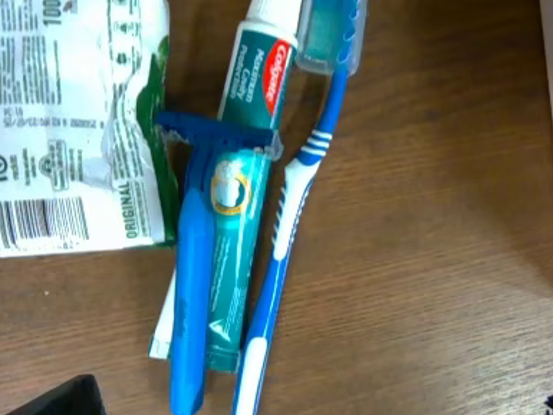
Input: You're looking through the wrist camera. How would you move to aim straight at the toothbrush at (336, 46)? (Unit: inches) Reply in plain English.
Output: You'd go 0.1 inches to the right and 2.3 inches up.
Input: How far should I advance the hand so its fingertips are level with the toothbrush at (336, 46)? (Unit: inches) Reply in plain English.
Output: I'd say 4.3 inches.
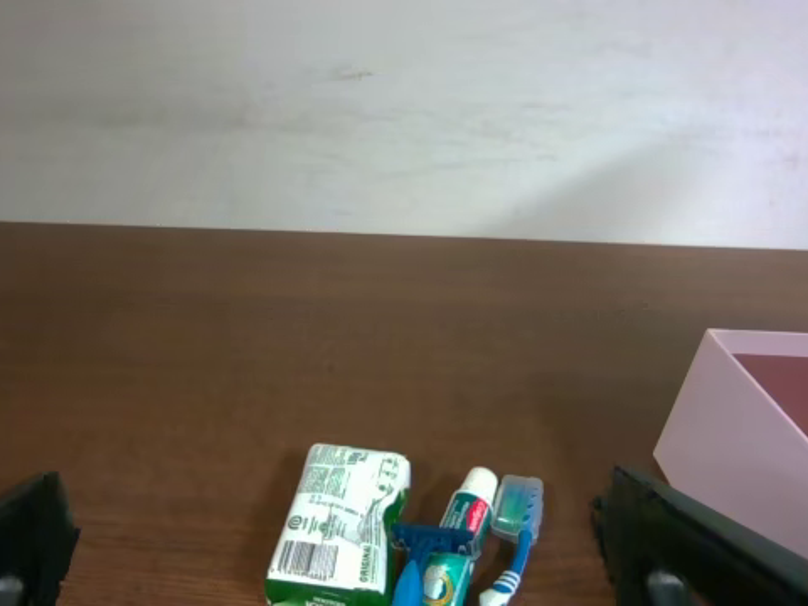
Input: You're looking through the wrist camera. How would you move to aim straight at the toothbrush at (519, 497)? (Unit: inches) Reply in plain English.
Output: You'd go 3.8 inches to the right and 5.7 inches down.
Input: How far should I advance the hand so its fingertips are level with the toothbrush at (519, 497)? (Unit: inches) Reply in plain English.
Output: I'd say 5.6 inches.
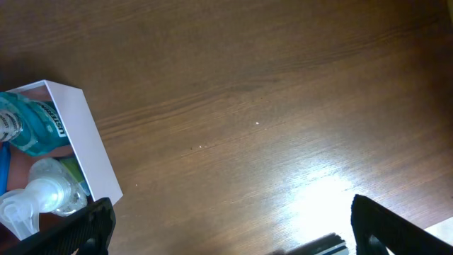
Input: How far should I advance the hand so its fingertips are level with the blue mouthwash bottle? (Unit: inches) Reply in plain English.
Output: I'd say 5.9 inches.
